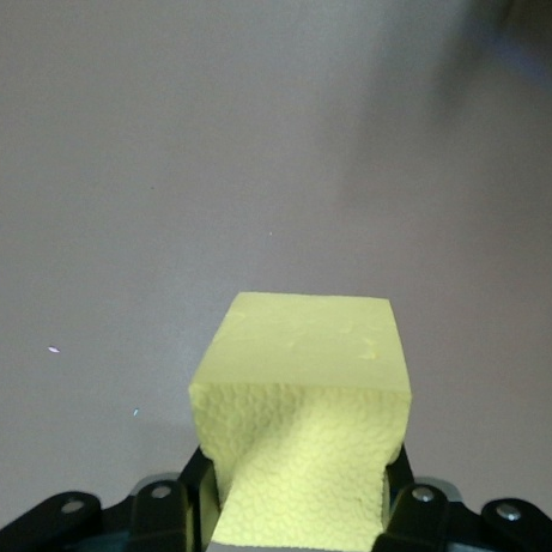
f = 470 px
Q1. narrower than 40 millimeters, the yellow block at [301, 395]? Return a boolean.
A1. False

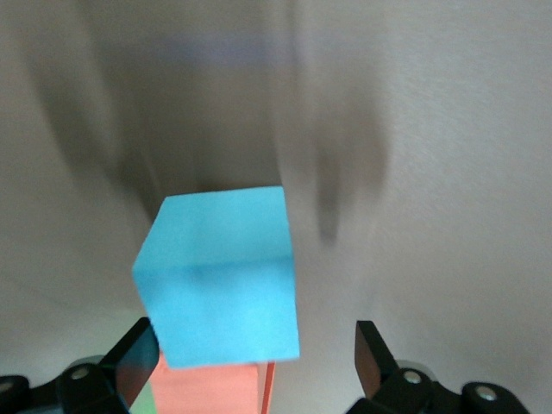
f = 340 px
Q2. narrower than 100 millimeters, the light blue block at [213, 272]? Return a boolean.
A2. True

